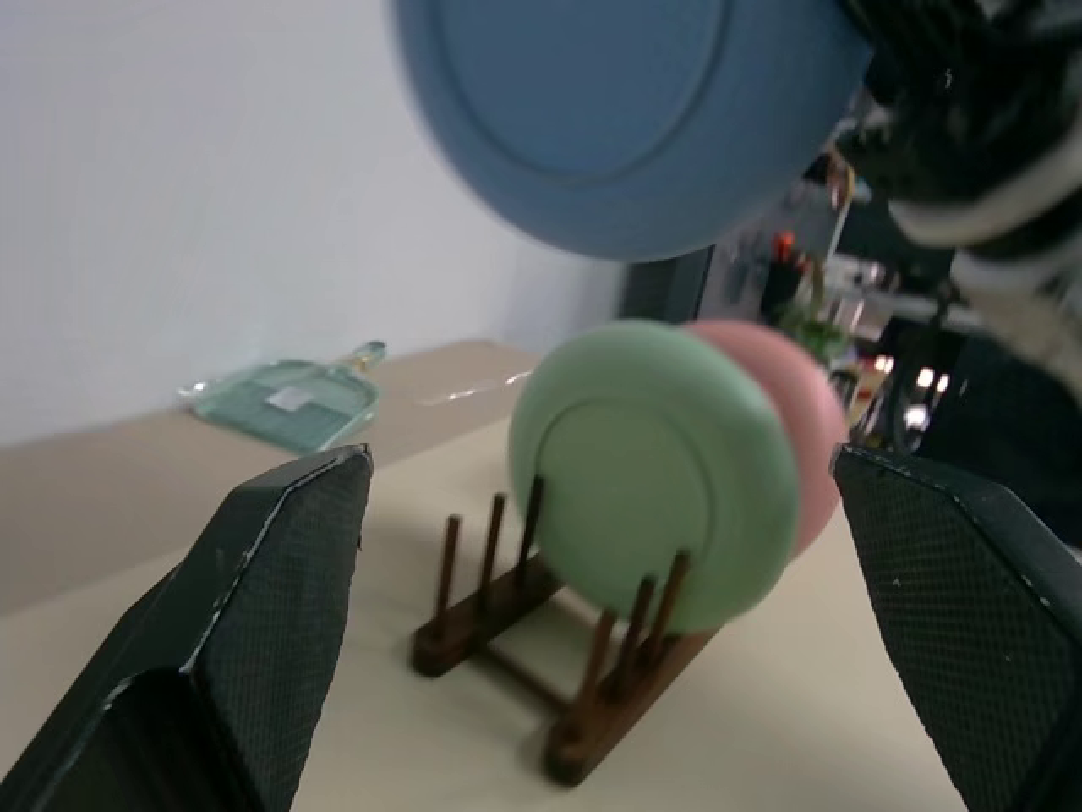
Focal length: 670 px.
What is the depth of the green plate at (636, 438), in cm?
37.1
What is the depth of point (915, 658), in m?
0.081
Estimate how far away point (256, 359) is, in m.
0.685
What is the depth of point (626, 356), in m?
0.358
